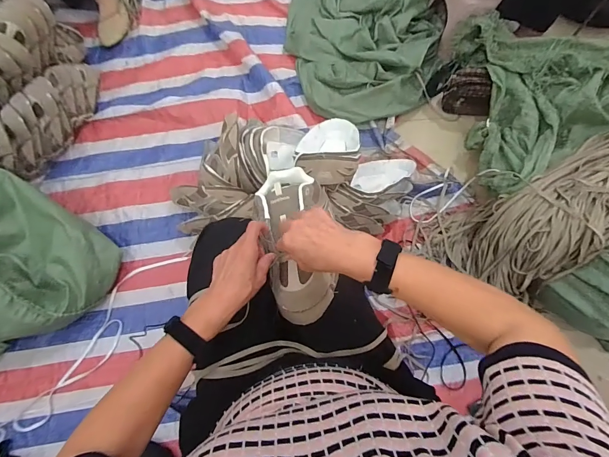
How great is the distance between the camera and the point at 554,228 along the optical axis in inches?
27.17

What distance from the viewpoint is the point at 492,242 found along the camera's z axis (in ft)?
2.592

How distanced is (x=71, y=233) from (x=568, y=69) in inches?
49.68

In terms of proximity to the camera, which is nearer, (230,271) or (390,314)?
(230,271)

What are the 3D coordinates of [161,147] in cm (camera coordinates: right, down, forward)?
(-42.8, -24.2, 99.8)

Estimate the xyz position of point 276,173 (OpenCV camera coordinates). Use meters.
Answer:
(-0.050, -0.097, 0.591)

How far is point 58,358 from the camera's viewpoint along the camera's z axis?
809 mm

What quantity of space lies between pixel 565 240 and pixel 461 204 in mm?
297

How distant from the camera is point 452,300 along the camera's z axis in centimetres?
37.4

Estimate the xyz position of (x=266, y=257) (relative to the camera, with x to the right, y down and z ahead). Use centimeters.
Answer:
(-5.8, 4.5, 51.0)

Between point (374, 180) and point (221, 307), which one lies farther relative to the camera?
point (374, 180)

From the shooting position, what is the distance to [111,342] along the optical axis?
829 mm

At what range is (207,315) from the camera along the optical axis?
0.434 metres

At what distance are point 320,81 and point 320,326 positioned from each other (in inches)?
30.39

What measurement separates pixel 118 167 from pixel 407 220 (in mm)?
876

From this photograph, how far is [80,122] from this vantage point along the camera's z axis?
38.82 inches

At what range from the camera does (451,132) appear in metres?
1.033

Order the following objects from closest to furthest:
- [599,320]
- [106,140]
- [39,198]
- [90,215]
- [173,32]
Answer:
[599,320], [39,198], [90,215], [106,140], [173,32]

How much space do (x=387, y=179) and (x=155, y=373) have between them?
75.3 cm

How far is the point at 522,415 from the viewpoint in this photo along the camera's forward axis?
0.254m

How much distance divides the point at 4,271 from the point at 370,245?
87.6cm

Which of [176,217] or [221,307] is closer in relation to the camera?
[221,307]

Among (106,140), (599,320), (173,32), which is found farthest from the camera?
(173,32)
